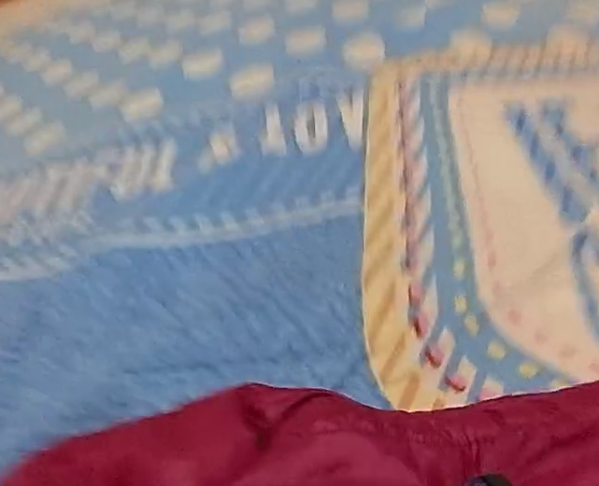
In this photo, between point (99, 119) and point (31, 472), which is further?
point (99, 119)

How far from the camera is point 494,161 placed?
25.6 cm

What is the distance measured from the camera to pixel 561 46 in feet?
1.120

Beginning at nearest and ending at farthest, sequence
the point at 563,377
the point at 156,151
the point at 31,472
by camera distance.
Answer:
the point at 31,472 < the point at 563,377 < the point at 156,151

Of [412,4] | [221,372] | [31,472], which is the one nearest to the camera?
[31,472]

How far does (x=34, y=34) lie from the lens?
587 mm

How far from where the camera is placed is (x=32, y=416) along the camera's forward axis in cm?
18.7

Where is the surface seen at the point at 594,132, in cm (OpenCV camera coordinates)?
(15.2, -5.9, 26.5)

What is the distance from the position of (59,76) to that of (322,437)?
42.5 cm

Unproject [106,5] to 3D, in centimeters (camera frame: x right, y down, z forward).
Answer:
(-21.1, -28.0, 59.8)

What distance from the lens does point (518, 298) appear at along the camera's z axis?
19.7cm

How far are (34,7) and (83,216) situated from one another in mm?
607

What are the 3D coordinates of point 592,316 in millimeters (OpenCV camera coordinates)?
(106, 23, 186)

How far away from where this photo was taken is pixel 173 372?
7.68 inches

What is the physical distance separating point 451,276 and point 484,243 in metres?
0.023

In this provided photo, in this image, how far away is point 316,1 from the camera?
45.6 centimetres

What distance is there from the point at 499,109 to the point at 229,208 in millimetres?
153

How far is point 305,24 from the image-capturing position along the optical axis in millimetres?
418

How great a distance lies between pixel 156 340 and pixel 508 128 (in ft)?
0.651

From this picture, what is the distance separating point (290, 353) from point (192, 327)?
0.132 ft

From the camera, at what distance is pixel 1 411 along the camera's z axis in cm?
19.1

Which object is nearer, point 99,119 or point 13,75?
point 99,119

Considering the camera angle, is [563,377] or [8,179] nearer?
[563,377]
